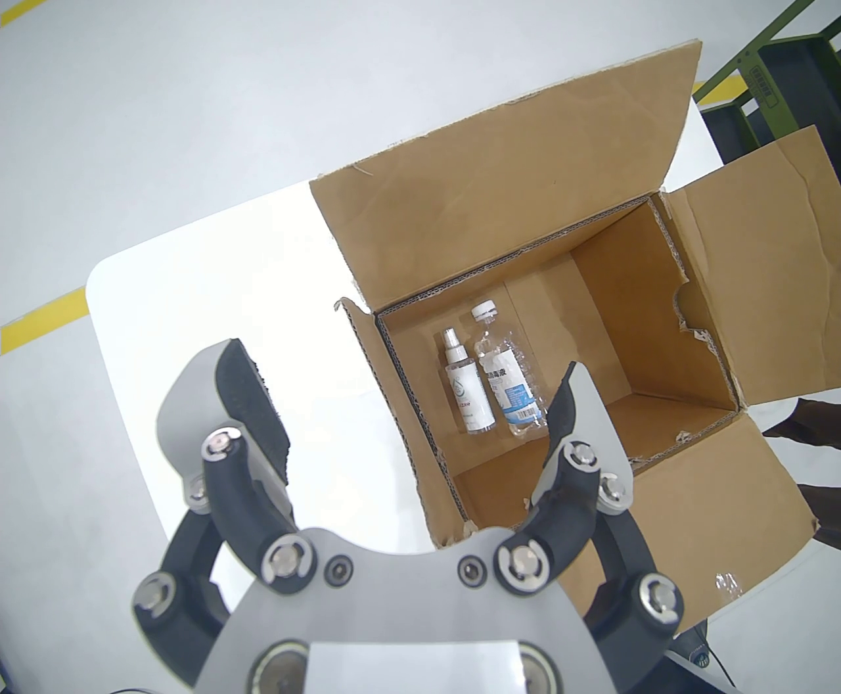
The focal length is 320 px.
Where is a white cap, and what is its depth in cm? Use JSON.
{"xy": [483, 309], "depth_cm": 39.8}
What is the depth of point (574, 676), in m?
0.047
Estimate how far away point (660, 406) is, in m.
0.371
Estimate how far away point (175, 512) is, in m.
0.421
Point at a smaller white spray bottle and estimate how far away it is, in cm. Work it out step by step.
Location: (468, 388)
Edge pixels: (447, 328), (482, 430)
Span in the image = sqrt((482 - 447)^2 + (430 - 328)^2) = 108 px
Real span: about 13.8 cm
Distance from the camera = focal length * real span / span in the image = 320 * 13.8 / 108 = 40.9 cm
